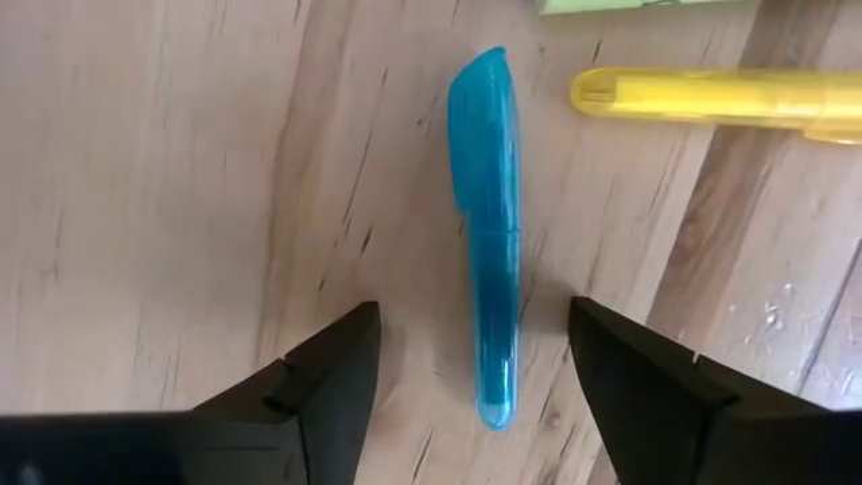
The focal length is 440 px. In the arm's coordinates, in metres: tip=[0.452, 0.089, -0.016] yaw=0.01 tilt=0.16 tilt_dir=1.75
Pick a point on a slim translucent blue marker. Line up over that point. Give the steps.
Slim translucent blue marker: at (488, 231)
Spot straight below the gripper: (482, 319)
Gap right in the picture ≈ -0.001 m
Gap up in the picture ≈ 0.025 m
Picture right, in the arm's axes = (cos(yaw), sin(yaw)) = (cos(0.01), sin(0.01)) = (1.000, 0.010)
Picture up, in the arm's axes = (-sin(yaw), cos(yaw)) = (-0.010, 1.000)
Move = gap right * picture right + gap up * picture up = -0.001 * (1.000, 0.010) + 0.025 * (-0.010, 1.000) = (-0.001, 0.025) m
Target = tip + move = (0.452, 0.089) + (-0.001, 0.025) = (0.451, 0.114) m
Distance to move = sqrt((-0.001)^2 + 0.025^2) = 0.025 m
Lined up already (within 0.02 m)? 0.025 >= 0.02, so no
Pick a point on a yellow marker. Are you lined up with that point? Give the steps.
Yellow marker: at (713, 99)
Spot straight below the gripper: (482, 319)
Gap right in the picture ≈ 0.043 m
Gap up in the picture ≈ 0.052 m
Picture right, in the arm's axes = (cos(yaw), sin(yaw)) = (cos(0.01), sin(0.01)) = (1.000, 0.010)
Picture up, in the arm's axes = (-sin(yaw), cos(yaw)) = (-0.010, 1.000)
Move = gap right * picture right + gap up * picture up = 0.043 * (1.000, 0.010) + 0.052 * (-0.010, 1.000) = (0.042, 0.052) m
Target = tip + move = (0.452, 0.089) + (0.042, 0.052) = (0.494, 0.141) m
Distance to move = sqrt(0.042^2 + 0.052^2) = 0.067 m
Lined up (within 0.02 m)? 0.067 >= 0.02, so no
